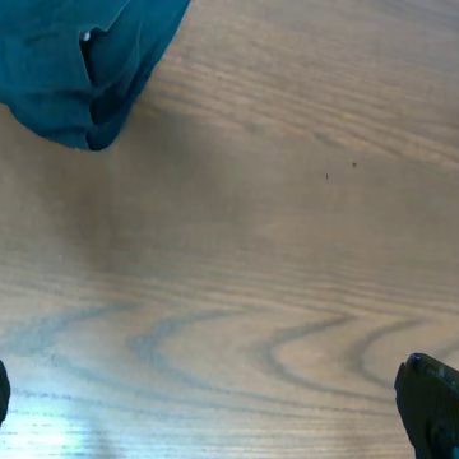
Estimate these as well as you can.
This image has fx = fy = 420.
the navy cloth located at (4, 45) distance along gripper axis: 264 millimeters.
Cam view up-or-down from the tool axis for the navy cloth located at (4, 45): Up.
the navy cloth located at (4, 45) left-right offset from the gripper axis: 149 millimeters to the left.
